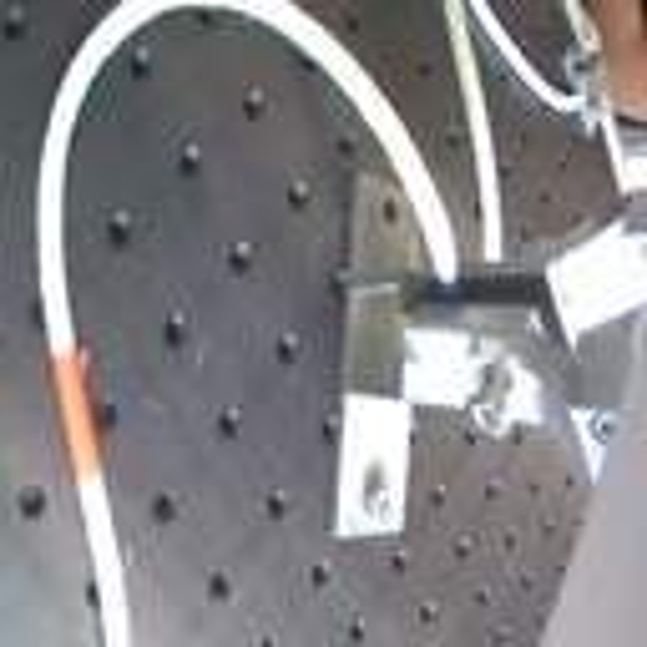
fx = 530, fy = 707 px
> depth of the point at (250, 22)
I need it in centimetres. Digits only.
15.0
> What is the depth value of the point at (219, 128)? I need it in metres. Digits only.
0.144
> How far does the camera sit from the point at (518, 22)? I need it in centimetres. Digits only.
23.4
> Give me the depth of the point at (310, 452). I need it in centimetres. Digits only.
16.0
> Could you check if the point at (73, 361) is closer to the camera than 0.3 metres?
yes
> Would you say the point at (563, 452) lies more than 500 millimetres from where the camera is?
no
